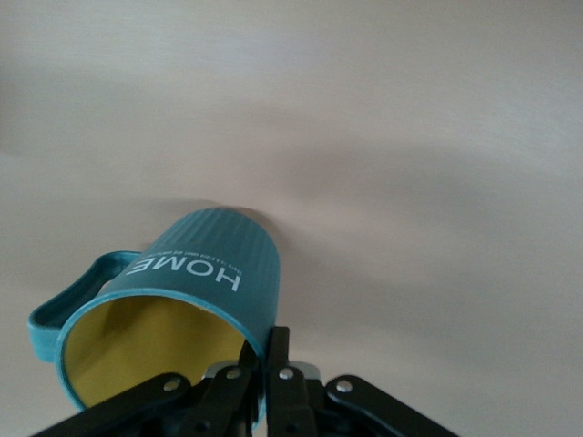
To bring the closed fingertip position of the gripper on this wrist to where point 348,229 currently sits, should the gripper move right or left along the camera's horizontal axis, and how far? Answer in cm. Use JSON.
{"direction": "right", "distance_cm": 4.5}

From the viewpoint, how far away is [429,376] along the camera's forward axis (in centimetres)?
25.0

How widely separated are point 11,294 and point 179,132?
0.556ft

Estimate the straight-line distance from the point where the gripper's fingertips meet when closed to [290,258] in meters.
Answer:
0.072

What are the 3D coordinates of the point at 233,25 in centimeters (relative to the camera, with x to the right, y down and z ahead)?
(-3.2, -10.4, 18.8)

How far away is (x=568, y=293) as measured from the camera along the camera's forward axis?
227 millimetres

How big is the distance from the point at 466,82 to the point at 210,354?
0.205 metres

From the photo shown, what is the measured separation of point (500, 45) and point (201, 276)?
7.54 inches

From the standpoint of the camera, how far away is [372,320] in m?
0.237

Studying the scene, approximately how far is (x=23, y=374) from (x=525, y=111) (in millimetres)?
382

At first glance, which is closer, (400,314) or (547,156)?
(547,156)

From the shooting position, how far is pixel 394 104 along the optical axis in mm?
196

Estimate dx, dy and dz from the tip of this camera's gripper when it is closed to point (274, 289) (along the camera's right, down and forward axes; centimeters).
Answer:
(0.1, -2.3, 1.9)

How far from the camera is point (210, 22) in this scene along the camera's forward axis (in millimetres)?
187

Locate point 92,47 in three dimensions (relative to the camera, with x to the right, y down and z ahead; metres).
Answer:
(-0.112, -0.095, 0.193)

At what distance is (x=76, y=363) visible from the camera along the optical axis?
0.145 meters

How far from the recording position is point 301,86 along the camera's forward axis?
19.5 centimetres

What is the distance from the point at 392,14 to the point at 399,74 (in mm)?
30

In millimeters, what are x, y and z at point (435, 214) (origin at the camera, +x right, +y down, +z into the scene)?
(86, -3, 214)

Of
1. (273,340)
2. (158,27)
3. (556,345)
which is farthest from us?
(556,345)

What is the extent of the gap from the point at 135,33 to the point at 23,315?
0.680 feet

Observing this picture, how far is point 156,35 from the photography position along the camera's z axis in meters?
0.190

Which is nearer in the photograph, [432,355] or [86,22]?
[86,22]

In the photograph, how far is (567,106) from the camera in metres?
0.193

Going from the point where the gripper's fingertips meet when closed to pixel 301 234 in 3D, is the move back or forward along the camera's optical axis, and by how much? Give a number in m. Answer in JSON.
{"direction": "forward", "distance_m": 0.057}

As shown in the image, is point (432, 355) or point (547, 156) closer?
point (547, 156)

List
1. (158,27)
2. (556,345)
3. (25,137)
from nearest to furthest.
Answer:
(158,27) → (25,137) → (556,345)
